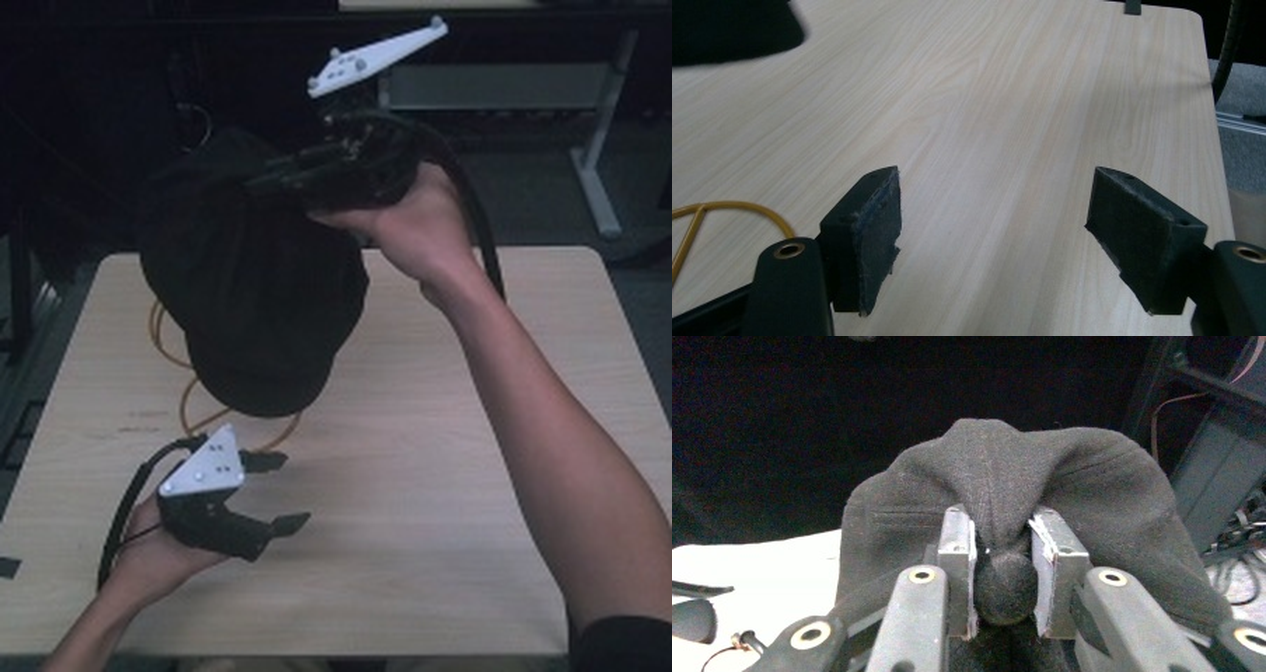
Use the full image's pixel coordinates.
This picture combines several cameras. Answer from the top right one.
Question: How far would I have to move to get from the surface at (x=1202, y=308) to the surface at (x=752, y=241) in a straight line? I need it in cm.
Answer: Around 24.6 centimetres

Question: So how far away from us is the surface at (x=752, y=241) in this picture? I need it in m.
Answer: Around 0.207 metres

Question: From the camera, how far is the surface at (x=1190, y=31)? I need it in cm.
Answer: Around 37.1 centimetres

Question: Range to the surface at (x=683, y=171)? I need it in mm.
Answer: Around 253 millimetres

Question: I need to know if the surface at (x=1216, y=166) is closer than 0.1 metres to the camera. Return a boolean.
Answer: False

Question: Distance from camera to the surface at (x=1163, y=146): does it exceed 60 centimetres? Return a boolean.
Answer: False

